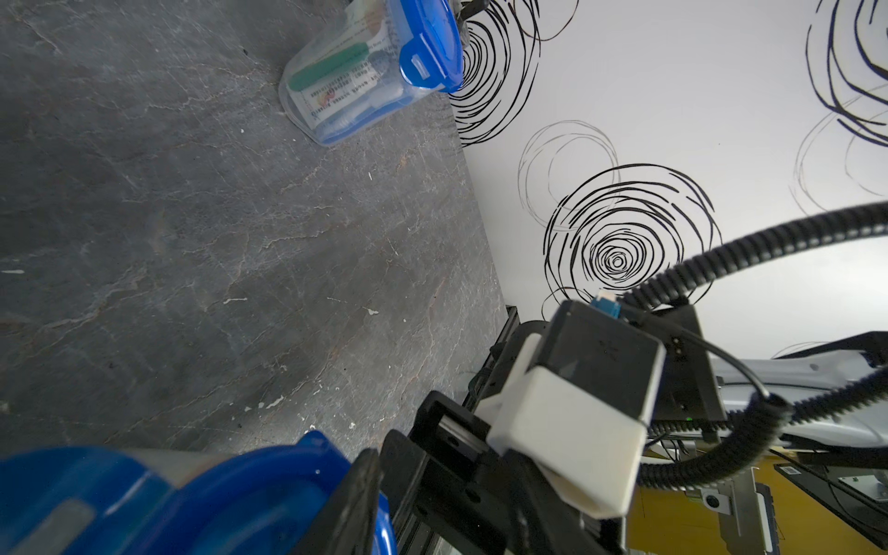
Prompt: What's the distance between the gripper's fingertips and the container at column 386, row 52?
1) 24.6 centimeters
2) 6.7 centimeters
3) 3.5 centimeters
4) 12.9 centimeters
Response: 1) 24.6 centimeters

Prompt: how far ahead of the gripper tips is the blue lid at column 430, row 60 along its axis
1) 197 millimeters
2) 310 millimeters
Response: 1) 197 millimeters

